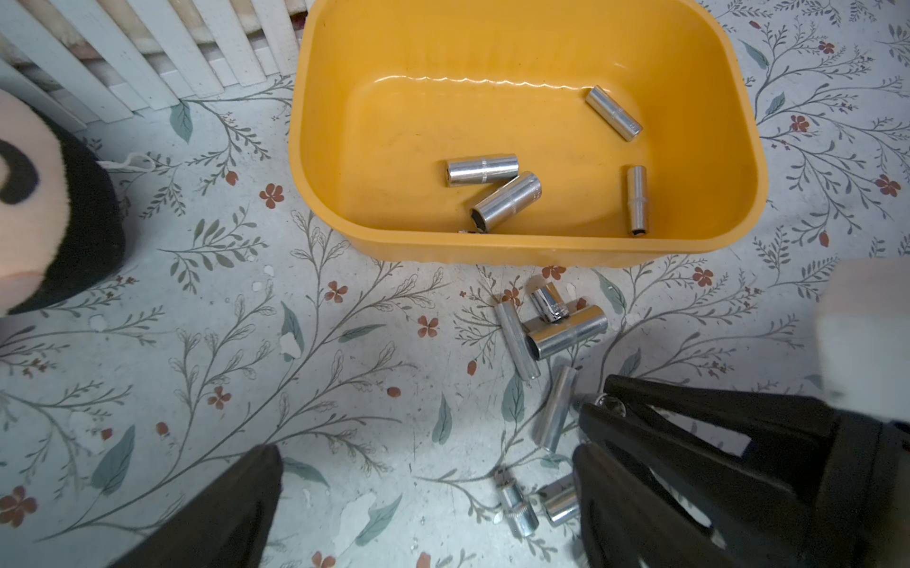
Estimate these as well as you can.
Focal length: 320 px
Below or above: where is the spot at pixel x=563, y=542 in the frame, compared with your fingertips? Below.
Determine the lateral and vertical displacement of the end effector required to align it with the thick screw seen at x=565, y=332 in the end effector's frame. 8.0 centimeters right, then 2.7 centimeters down.
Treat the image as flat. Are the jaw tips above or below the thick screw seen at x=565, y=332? Below.
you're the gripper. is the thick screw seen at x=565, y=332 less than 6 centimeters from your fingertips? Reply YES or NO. NO.
